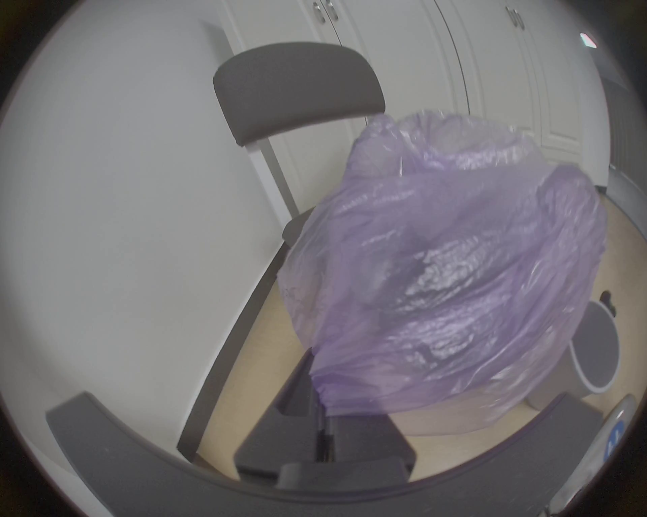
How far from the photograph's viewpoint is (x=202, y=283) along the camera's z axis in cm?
54.6

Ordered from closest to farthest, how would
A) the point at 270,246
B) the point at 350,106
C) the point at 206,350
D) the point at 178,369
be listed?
the point at 350,106 < the point at 178,369 < the point at 206,350 < the point at 270,246

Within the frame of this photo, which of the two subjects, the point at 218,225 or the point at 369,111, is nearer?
the point at 369,111

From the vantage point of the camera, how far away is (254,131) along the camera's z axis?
25.0cm

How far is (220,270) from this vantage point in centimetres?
62.8

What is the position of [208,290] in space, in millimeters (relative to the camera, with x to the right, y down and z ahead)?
(-421, 117, 566)

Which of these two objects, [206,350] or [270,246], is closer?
[206,350]

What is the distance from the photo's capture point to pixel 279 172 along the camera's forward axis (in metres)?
0.74

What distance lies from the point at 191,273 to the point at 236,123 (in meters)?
0.50

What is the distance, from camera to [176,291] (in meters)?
0.45

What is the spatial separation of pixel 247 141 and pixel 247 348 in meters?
0.74

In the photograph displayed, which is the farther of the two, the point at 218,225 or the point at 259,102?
the point at 218,225

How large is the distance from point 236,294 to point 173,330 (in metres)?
0.30

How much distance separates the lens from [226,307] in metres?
0.64

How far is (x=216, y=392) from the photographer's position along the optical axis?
0.49 metres

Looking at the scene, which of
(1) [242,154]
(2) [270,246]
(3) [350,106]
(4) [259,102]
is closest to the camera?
(4) [259,102]

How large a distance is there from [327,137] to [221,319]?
825 millimetres

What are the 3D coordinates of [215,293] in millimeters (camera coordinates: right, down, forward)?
(-410, 130, 593)

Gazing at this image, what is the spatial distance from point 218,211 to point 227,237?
11.3 centimetres

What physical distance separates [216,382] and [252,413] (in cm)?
18.7

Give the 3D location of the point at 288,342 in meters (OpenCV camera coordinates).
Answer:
(-0.133, 0.321, 0.628)

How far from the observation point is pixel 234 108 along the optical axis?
219 millimetres

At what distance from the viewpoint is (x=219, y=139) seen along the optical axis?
1.862ft
